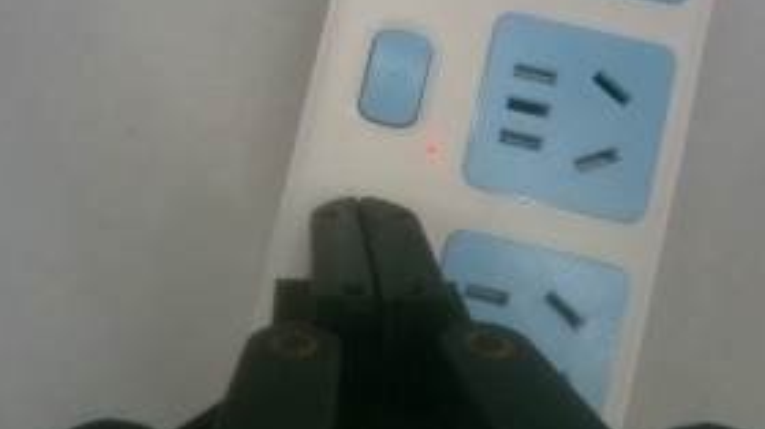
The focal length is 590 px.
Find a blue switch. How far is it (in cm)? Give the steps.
Position in the image: (397, 77)
Edges: (385, 123), (406, 30)
Size in the image = √((406 - 385)² + (123 - 30)²) = 95 px
Real size ≈ 1.8 cm
Depth = focal length · real size / size in the image = 590 · 1.8 / 95 = 11.2 cm
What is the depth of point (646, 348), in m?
0.134
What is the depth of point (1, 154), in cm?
14.3
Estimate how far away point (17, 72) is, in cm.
14.4
